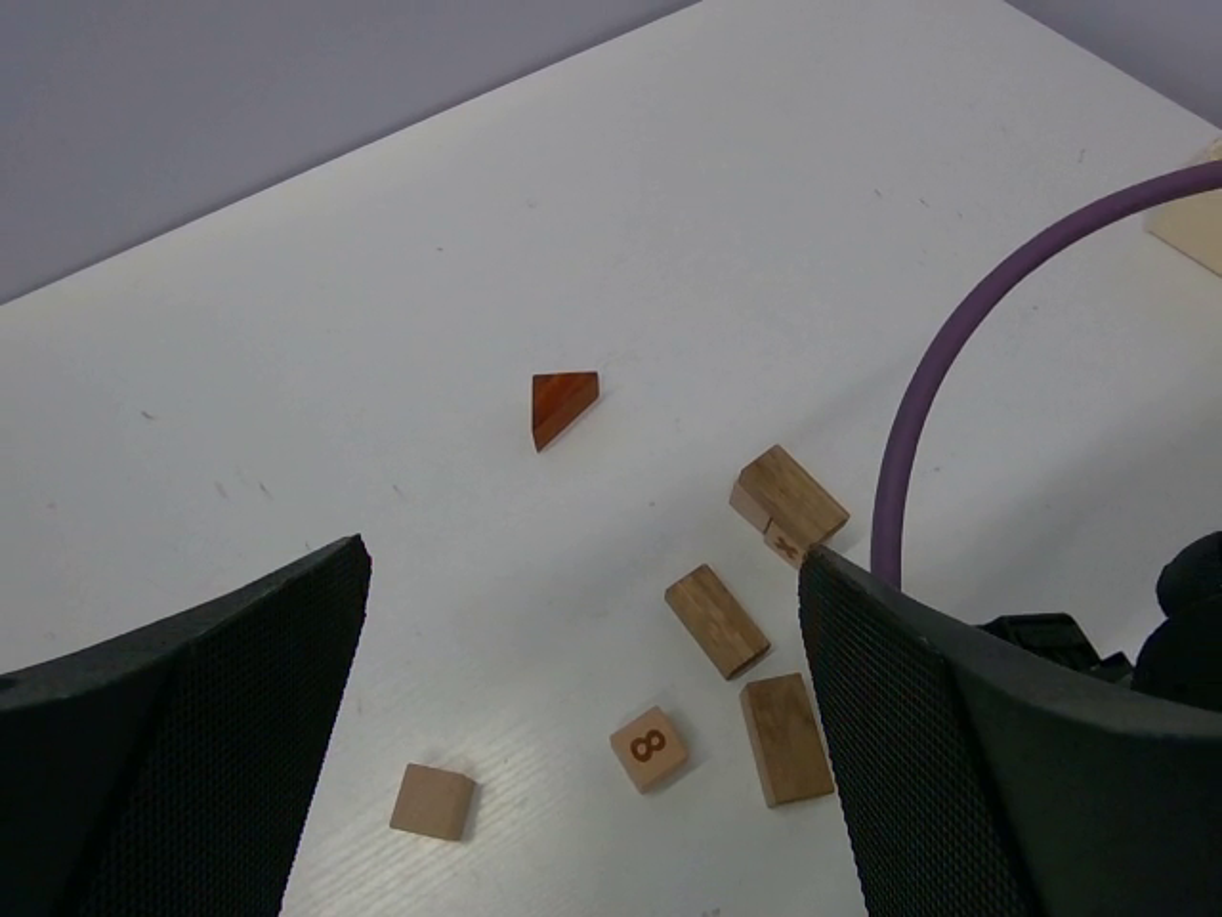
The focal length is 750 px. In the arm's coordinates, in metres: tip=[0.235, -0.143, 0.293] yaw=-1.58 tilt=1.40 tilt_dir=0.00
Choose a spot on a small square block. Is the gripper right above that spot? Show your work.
Small square block: pixel (652, 749)
Where the gripper would land: (613, 765)
Error right in the image ≈ 0.020 m
Error up in the image ≈ 0.003 m
Image right, in the arm's axes = (cos(yaw), sin(yaw)) = (cos(-1.58), sin(-1.58)) = (-0.009, -1.000)
Image up, in the arm's axes = (-sin(yaw), cos(yaw)) = (1.000, -0.009)
Move = error right · image right + error up · image up = 0.020 · (-0.009, -1.000) + 0.003 · (1.000, -0.009) = (0.003, -0.020) m
Goal = tip + move = (0.235, -0.143) + (0.003, -0.020) = (0.238, -0.163) m
Length of the move = √(0.003² + (-0.020)²) = 0.02022 m
Lined up (within 0.02 m)? 0.02022 ≥ 0.02, so no
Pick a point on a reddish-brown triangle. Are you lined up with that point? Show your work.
Reddish-brown triangle: pixel (562, 396)
Where the gripper would land: (613, 765)
Error right in the image ≈ -0.034 m
Error up in the image ≈ 0.216 m
Image right, in the arm's axes = (cos(yaw), sin(yaw)) = (cos(-1.58), sin(-1.58)) = (-0.009, -1.000)
Image up, in the arm's axes = (-sin(yaw), cos(yaw)) = (1.000, -0.009)
Move = error right · image right + error up · image up = -0.034 · (-0.009, -1.000) + 0.216 · (1.000, -0.009) = (0.216, 0.032) m
Goal = tip + move = (0.235, -0.143) + (0.216, 0.032) = (0.451, -0.111) m
Length of the move = √(0.216² + 0.032²) = 0.218 m
Lined up (within 0.02 m)? 0.218 ≥ 0.02, so no
